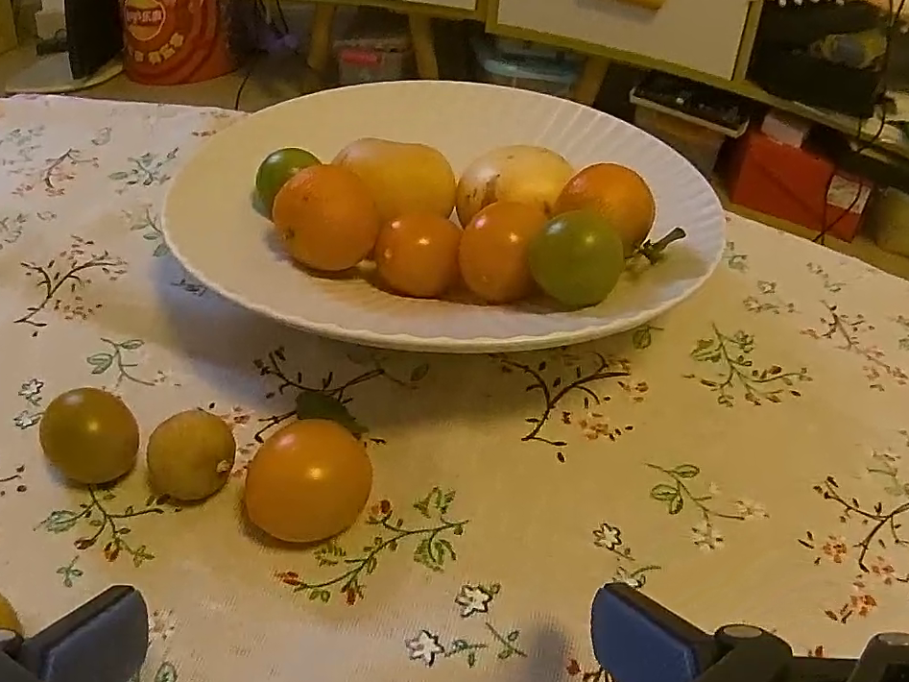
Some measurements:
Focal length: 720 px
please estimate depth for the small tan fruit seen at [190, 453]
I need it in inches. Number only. 7.7
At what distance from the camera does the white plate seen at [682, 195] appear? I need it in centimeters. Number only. 25.3
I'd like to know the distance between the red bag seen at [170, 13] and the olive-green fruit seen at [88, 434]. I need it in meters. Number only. 1.227
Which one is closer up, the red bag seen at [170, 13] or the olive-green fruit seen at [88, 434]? olive-green fruit
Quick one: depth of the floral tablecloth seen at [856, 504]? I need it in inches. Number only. 7.9
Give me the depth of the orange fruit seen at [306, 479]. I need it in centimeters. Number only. 18.5
